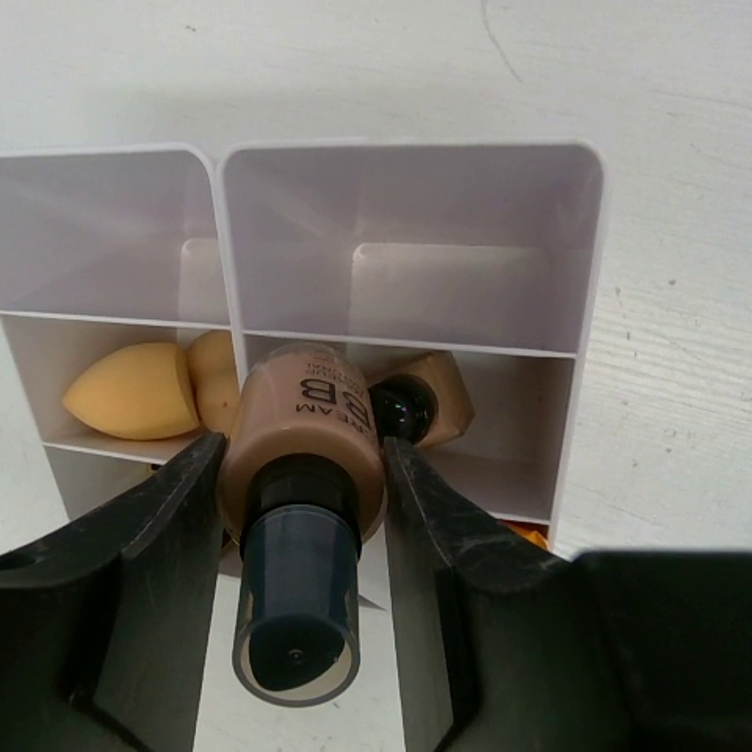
Which of the beige egg-shaped sponge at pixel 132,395 or the tan black-capped bottle at pixel 300,481 could the wrist camera touch with a longer straight move?
the beige egg-shaped sponge
Knock the tan black-capped bottle at pixel 300,481 into the beige egg-shaped sponge: which way does the beige egg-shaped sponge go on camera, left or right?
left
In pixel coordinates, is x of the beige egg-shaped sponge minus x of the tan black-capped bottle at pixel 300,481 positive or negative?
negative
Pulled directly away from the camera, would the beige egg-shaped sponge lead the way ahead of the tan black-capped bottle at pixel 300,481?
yes
